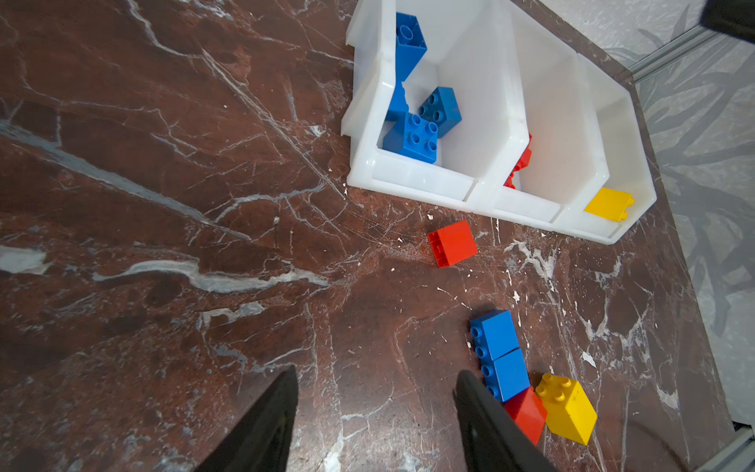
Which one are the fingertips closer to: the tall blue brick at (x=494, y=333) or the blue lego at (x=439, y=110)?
tall blue brick
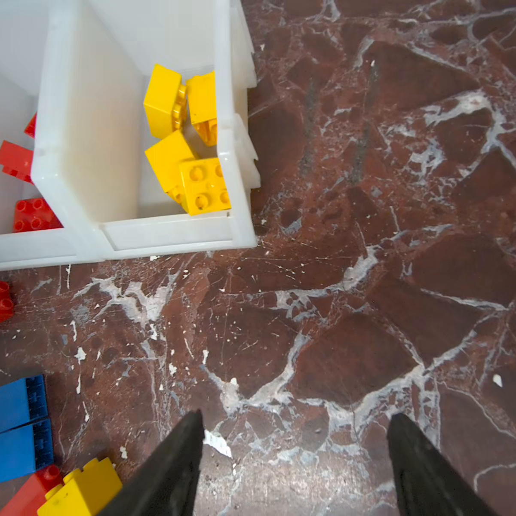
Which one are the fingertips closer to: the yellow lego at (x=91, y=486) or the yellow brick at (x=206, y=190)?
yellow brick
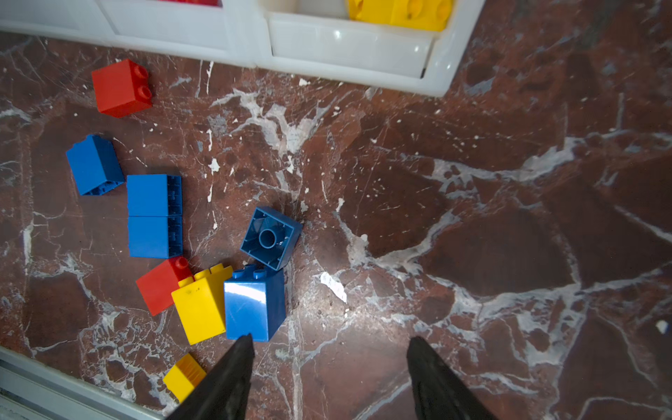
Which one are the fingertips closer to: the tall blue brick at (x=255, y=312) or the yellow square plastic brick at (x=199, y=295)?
tall blue brick
